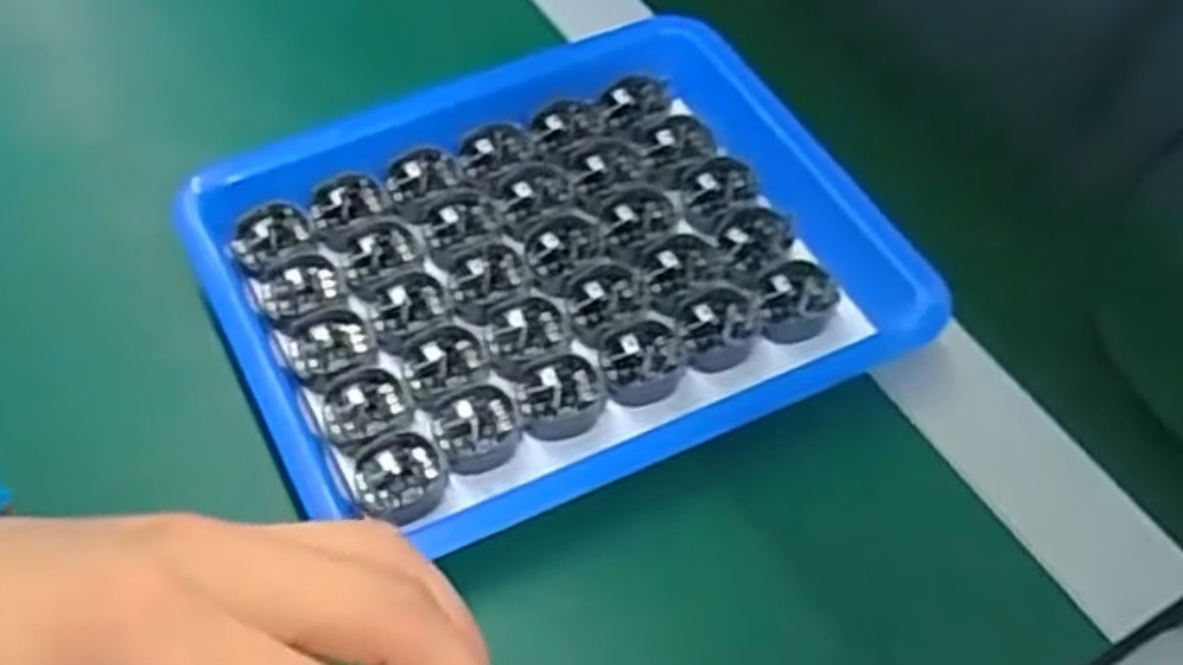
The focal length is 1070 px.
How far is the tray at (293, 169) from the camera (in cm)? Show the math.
Edges: (275, 456), (873, 198)
True size ≈ 22.1 cm
Size in the image = √((873 − 275)² + (456 − 198)²) = 651 px
Distance from the camera = focal length × true size ÷ size in the image = 1070 × 22.1 ÷ 651 = 36.3 cm
